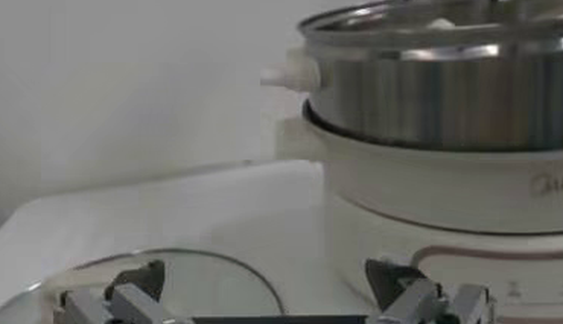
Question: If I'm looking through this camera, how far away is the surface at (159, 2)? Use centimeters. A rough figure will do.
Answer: About 66 centimeters from the camera.

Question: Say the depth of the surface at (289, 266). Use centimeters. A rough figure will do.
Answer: The depth is 48 centimeters.

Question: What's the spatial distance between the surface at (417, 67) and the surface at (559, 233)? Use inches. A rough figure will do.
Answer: Around 5 inches.

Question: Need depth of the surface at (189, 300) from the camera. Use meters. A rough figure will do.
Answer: Approximately 0.44 meters.

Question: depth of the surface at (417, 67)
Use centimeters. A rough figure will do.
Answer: Roughly 30 centimeters from the viewpoint.

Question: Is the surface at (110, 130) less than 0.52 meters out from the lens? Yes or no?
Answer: no

